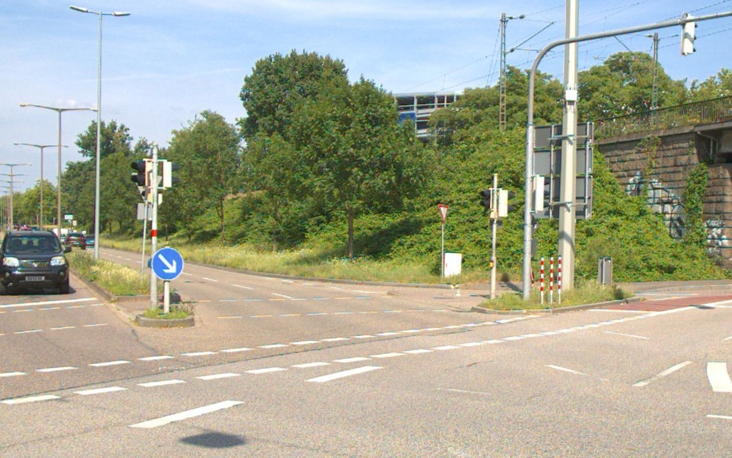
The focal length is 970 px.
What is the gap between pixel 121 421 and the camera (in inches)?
349

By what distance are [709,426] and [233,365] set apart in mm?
6338

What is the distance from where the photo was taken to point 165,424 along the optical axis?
8648 millimetres

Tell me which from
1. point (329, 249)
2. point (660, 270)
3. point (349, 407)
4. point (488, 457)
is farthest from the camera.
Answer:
point (329, 249)

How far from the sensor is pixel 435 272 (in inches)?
1556

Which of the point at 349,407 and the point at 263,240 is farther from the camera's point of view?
the point at 263,240

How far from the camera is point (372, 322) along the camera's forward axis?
19.2 metres

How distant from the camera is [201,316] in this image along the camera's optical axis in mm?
20562

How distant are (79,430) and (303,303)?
51.9ft

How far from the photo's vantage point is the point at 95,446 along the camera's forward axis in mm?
7703

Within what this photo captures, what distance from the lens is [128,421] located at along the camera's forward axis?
885 centimetres

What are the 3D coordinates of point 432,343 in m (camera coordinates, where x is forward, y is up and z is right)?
(15.00, -1.70, 1.03)

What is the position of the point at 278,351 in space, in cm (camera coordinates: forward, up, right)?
(1407, -168, -125)

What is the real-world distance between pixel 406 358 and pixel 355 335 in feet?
11.2

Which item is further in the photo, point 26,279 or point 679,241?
point 679,241

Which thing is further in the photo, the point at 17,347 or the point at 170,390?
the point at 17,347

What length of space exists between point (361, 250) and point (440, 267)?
9.91 m

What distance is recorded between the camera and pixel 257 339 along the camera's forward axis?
1570 centimetres

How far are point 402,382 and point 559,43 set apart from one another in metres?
14.6

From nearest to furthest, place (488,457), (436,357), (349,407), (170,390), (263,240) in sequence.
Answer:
(488,457), (349,407), (170,390), (436,357), (263,240)

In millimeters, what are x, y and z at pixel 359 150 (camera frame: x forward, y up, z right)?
(42818, 3268, -254)

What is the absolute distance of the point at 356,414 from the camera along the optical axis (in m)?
9.00

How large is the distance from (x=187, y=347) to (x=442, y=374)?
472cm
